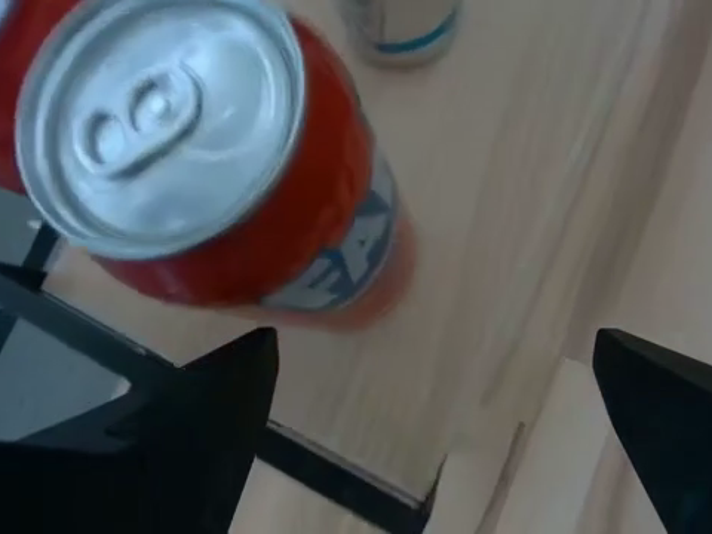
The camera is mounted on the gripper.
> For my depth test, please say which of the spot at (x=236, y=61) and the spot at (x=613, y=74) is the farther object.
spot at (x=613, y=74)
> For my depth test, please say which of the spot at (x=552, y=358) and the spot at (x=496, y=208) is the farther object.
spot at (x=552, y=358)
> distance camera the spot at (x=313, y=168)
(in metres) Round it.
0.08
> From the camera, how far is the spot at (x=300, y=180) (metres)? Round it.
0.08
